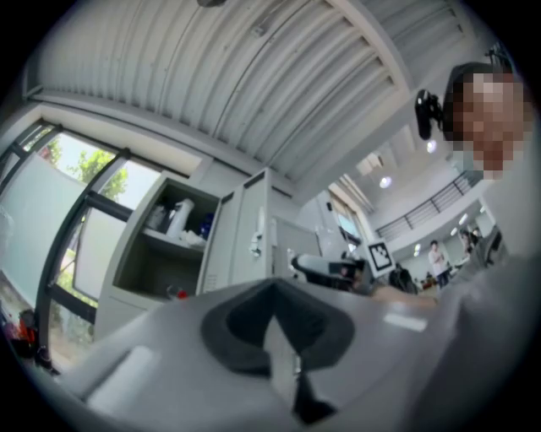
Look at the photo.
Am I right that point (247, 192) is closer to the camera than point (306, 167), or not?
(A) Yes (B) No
(A)
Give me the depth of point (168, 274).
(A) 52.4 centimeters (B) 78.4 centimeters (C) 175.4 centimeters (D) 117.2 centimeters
(A)
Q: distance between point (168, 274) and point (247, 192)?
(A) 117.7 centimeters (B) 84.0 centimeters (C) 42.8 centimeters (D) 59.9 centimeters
(D)
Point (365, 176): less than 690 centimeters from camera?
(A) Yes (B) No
(A)
